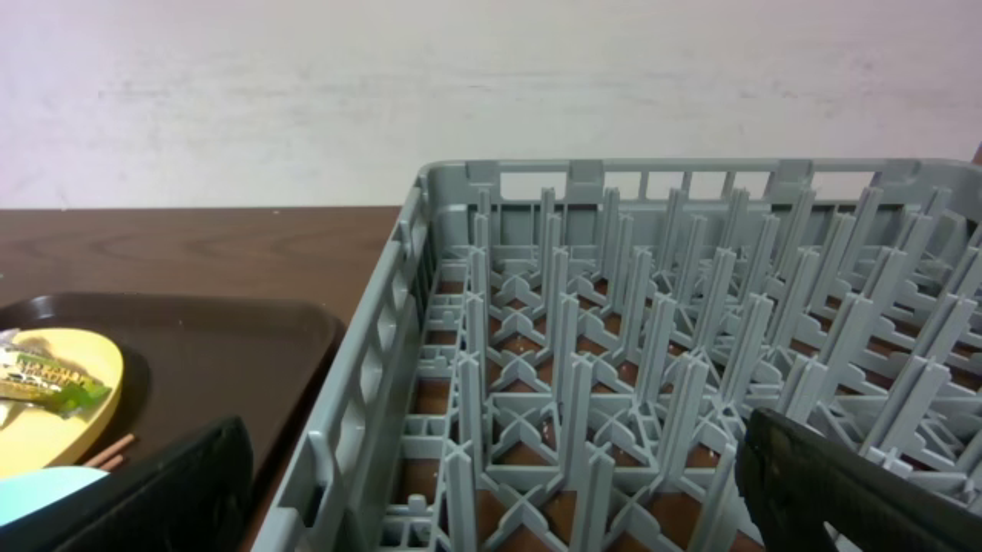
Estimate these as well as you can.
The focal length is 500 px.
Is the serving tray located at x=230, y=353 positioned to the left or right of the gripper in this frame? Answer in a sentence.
Measured against the claw, the serving tray located at x=230, y=353 lies left.
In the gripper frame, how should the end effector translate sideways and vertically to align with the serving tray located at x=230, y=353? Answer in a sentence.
To line the gripper up with the serving tray located at x=230, y=353 in its own frame, it should move 0.196 metres left and 0.140 metres down.
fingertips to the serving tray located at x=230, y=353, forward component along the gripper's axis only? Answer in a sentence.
The fingertips would draw even with the serving tray located at x=230, y=353 after a forward move of 0.244 metres.
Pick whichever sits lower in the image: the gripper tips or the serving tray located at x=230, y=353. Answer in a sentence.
The gripper tips are lower in the image.
